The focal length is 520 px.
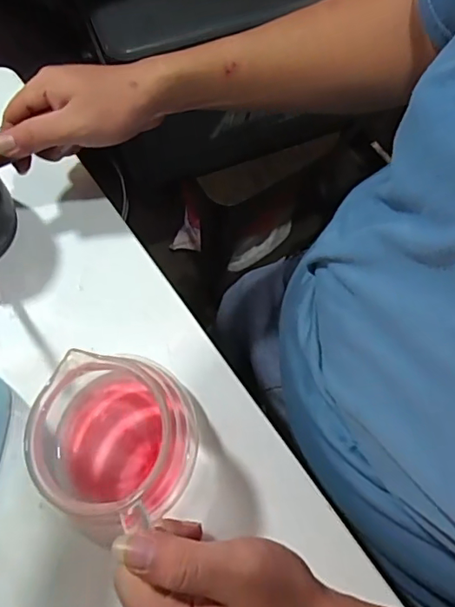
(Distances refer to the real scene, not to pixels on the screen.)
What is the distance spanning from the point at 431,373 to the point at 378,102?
228 millimetres

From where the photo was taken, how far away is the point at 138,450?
0.379 m

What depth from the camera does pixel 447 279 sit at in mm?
243

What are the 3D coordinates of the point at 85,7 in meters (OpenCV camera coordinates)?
(-0.219, -0.456, 0.703)

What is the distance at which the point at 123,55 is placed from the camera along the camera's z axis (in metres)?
0.600

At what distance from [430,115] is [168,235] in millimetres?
1225

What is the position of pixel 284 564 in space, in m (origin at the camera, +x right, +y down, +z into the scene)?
(0.027, 0.125, 0.300)

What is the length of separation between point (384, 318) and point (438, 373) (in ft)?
0.141

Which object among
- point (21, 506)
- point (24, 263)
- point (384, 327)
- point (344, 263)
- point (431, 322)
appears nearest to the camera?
point (431, 322)

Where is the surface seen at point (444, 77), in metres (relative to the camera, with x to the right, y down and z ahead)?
(0.102, -0.107, 0.230)

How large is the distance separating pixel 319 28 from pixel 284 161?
0.678 m

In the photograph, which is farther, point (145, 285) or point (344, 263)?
point (145, 285)

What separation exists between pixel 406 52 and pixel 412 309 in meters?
0.211

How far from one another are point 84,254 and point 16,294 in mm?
59

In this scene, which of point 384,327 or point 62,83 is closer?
point 384,327

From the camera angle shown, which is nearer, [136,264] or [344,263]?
[344,263]

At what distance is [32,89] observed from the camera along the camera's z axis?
33.7cm

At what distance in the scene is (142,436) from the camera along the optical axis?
1.253ft

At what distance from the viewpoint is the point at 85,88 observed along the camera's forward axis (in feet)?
1.076

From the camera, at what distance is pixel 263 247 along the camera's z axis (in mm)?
1420

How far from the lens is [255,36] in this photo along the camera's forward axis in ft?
1.140

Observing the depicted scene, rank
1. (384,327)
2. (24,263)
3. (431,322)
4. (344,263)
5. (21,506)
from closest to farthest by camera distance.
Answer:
(431,322), (384,327), (344,263), (21,506), (24,263)

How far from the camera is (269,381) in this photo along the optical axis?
0.558 metres
